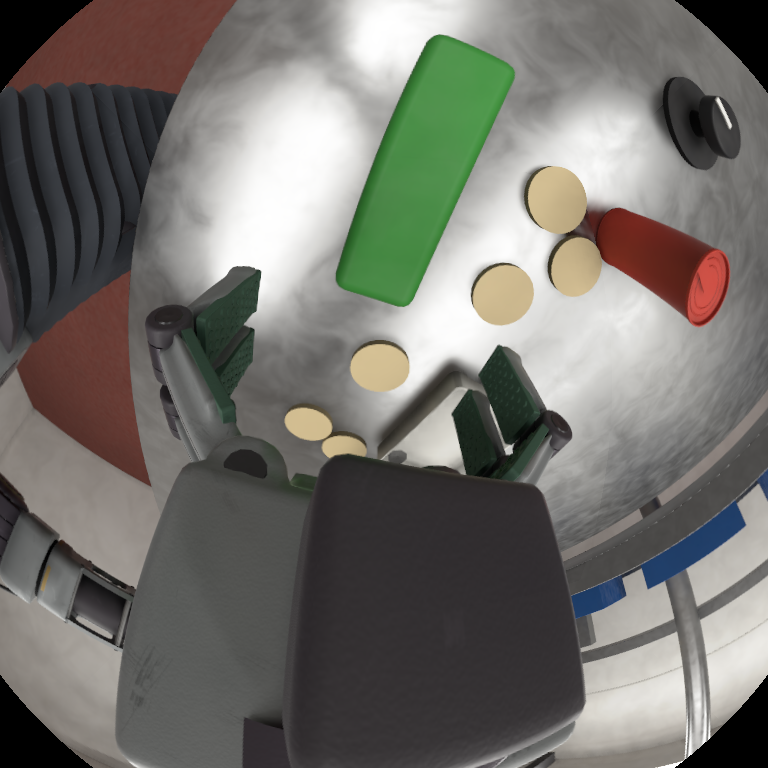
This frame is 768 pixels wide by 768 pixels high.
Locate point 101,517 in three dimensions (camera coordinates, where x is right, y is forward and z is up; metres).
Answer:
(-3.069, 1.832, -1.450)

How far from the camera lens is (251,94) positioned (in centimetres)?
12.6

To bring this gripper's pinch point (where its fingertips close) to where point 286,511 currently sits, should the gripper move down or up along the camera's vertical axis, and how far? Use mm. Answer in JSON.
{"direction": "down", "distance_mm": 36}

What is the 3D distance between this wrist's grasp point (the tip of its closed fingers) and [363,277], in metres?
0.077

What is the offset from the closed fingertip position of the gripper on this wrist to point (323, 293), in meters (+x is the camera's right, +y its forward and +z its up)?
(-0.047, 0.110, 0.065)

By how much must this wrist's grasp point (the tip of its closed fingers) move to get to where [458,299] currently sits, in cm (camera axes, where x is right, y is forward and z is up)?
(7.4, 11.3, 6.1)

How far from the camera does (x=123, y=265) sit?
33.5 centimetres

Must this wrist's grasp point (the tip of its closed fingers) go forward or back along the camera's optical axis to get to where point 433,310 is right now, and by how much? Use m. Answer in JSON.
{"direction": "forward", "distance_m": 0.121}

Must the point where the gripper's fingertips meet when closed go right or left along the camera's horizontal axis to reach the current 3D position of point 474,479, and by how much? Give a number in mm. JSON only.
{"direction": "right", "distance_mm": 18}

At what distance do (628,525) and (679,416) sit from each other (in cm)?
363.2

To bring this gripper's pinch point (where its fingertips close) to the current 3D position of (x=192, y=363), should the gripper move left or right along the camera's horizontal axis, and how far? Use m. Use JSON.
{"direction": "left", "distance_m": 0.040}

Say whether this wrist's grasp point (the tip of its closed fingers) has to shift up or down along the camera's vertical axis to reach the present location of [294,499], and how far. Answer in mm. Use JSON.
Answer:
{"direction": "down", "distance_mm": 35}

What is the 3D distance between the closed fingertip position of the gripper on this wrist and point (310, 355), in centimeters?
16.9

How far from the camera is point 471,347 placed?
0.282 metres

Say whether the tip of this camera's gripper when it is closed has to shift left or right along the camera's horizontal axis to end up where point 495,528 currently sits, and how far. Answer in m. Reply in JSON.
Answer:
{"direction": "right", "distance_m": 0.019}

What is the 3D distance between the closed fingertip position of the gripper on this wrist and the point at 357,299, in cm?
13.0

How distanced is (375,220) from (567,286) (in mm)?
189

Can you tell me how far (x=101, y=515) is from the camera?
72.61 inches

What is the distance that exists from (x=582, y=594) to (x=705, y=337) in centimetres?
141.7

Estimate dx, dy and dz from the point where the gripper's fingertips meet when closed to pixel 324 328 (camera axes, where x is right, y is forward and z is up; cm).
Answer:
(-5.0, 13.4, 3.7)
